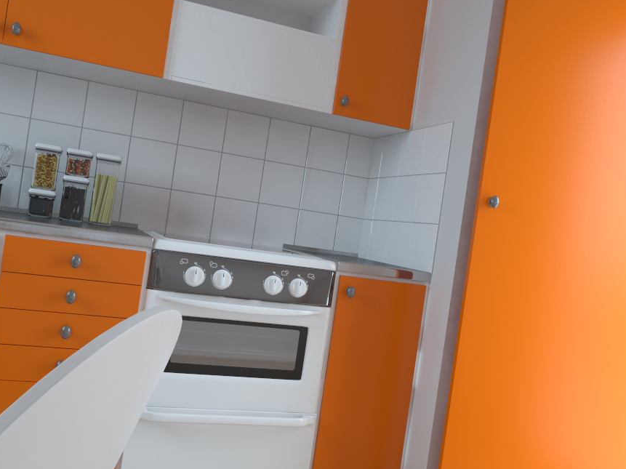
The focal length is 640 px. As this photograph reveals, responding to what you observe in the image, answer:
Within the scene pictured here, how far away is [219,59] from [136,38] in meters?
0.30

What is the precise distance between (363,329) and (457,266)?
15.3 inches

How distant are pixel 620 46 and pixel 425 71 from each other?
2.32 feet

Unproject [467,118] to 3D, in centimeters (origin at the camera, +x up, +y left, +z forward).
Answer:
(40, -54, 223)

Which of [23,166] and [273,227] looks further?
[273,227]

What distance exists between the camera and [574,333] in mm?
2176

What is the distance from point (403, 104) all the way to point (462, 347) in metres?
1.03

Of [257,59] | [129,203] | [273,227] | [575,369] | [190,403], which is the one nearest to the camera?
[190,403]

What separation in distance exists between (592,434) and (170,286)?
1510mm

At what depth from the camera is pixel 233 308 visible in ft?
6.65

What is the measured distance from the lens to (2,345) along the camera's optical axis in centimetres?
186

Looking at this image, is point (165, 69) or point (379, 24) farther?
point (379, 24)

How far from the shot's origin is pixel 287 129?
110 inches

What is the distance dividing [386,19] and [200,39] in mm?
746

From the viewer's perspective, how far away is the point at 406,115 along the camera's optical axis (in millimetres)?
2593

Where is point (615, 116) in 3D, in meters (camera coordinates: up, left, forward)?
(0.40, -1.03, 2.18)

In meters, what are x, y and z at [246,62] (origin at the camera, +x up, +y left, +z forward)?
(0.64, 0.24, 2.38)

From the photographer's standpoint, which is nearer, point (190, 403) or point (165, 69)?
point (190, 403)

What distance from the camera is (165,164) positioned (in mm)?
2642

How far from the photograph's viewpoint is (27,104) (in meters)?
2.46

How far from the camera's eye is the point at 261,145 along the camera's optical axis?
277cm

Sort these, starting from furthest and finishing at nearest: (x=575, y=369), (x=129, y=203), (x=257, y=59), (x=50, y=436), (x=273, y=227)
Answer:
(x=273, y=227)
(x=129, y=203)
(x=257, y=59)
(x=575, y=369)
(x=50, y=436)

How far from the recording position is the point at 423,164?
97.3 inches
